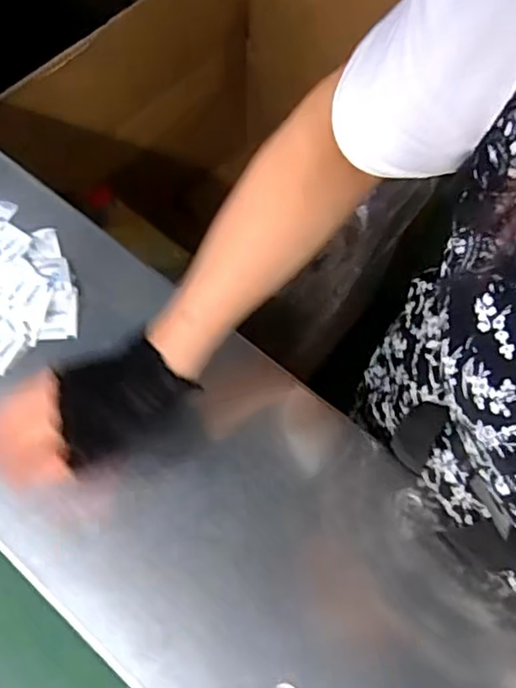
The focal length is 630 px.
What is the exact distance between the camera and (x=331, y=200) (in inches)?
15.32

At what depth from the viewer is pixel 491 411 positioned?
255 mm

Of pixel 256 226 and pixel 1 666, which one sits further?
pixel 1 666

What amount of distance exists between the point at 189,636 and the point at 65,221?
14.31 inches

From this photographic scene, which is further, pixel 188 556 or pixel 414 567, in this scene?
pixel 414 567

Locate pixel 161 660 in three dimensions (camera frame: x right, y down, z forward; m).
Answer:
(-0.065, 0.209, 0.468)

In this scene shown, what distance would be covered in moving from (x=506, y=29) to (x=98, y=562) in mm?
432

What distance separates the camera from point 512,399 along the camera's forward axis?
0.244m

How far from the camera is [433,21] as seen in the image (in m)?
0.233

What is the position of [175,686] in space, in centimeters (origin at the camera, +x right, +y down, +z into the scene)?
(-5.4, 22.3, 46.3)

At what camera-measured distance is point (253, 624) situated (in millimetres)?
473

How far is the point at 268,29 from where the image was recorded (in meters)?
1.111

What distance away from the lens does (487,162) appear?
230 mm

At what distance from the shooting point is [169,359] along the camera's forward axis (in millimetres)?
417

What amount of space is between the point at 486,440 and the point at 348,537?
439mm

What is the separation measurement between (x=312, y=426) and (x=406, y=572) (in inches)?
7.29

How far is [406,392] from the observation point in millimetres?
477

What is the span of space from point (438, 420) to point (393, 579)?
0.268 meters

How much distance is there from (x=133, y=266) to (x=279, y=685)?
34.1 cm

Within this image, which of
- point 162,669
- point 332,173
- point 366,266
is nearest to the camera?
point 332,173

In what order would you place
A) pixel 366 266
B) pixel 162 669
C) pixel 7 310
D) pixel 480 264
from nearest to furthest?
pixel 480 264
pixel 162 669
pixel 7 310
pixel 366 266

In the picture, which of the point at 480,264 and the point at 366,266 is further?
the point at 366,266

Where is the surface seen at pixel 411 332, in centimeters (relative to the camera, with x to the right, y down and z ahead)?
(11.2, -1.1, 46.4)
